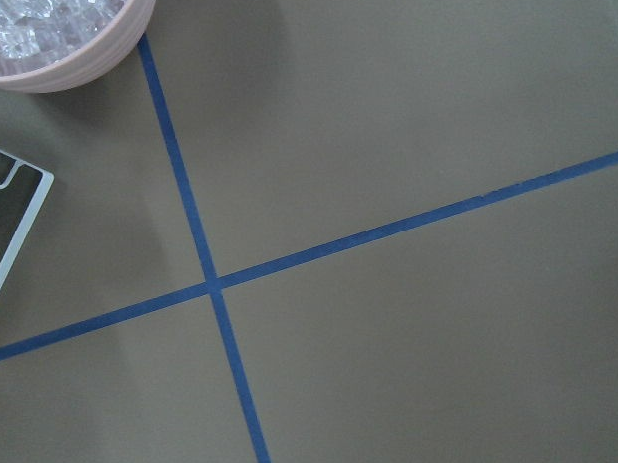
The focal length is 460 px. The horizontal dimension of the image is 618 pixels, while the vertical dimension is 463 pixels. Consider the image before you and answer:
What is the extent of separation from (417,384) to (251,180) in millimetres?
214

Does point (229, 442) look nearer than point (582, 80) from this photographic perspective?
Yes

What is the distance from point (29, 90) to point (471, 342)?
0.376 meters

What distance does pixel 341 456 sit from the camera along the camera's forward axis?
0.367m

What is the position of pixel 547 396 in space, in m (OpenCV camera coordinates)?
(0.193, 0.134, 0.374)

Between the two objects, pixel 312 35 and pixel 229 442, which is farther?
pixel 312 35

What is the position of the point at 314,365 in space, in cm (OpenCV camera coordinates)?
(0.5, 10.8, 37.2)

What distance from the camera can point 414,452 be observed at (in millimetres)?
369

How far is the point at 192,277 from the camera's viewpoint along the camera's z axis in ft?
1.229

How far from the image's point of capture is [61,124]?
0.380 metres

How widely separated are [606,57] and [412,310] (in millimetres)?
273

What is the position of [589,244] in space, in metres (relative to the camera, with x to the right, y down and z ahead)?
(0.232, 0.011, 0.383)

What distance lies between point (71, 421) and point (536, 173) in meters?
0.426

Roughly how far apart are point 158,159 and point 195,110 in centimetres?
5.0

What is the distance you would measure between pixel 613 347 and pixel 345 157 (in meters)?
0.270

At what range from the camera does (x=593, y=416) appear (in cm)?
37.3

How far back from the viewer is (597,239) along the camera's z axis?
383 mm

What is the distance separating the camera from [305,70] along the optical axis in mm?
388

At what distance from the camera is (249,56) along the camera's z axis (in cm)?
38.7

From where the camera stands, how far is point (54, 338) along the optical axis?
369 mm
